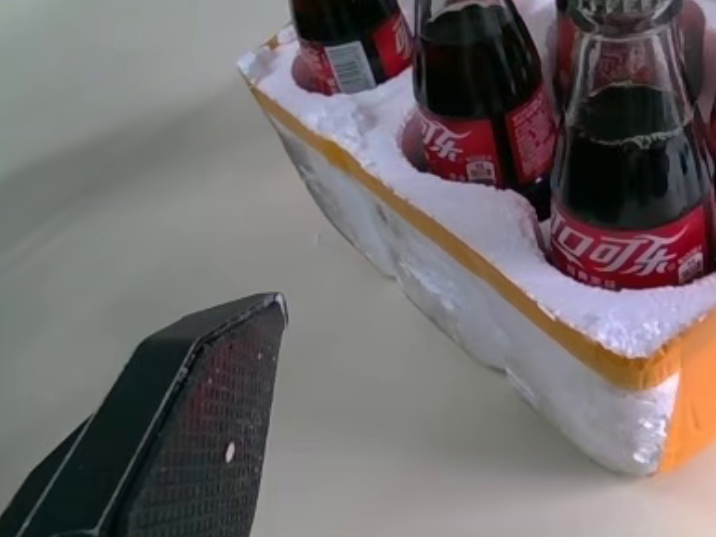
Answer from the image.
Q: Find the distance between the cola bottles at pixel 627,149 and the camera. Use millimeters. Answer in JSON.
A: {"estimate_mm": 187}
Q: Estimate how far from the lens pixel 413,262 is. Use millimeters. Answer in JSON.
A: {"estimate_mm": 306}
Q: Tell me the distance from the camera to pixel 508,283. Use millimeters. Answer in JSON.
A: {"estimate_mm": 224}
